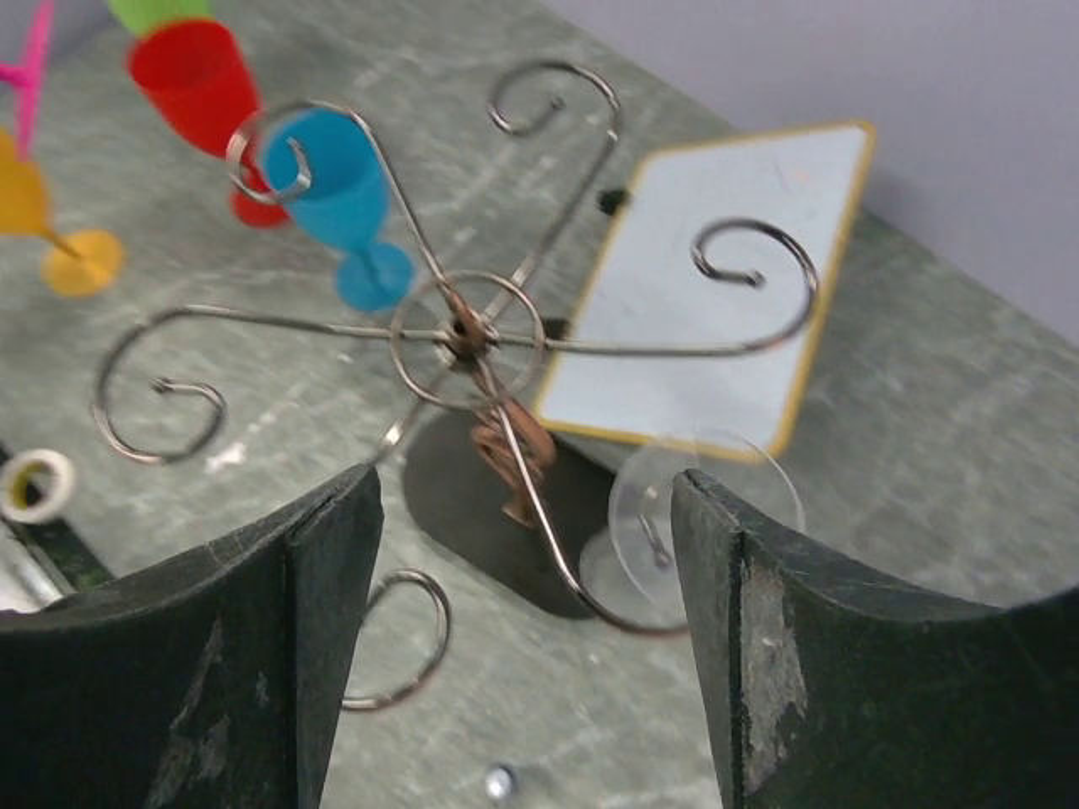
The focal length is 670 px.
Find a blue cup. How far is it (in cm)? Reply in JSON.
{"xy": [343, 211], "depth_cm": 47.5}
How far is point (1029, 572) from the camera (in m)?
0.524
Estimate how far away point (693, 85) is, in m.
0.690
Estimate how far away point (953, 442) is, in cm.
56.3
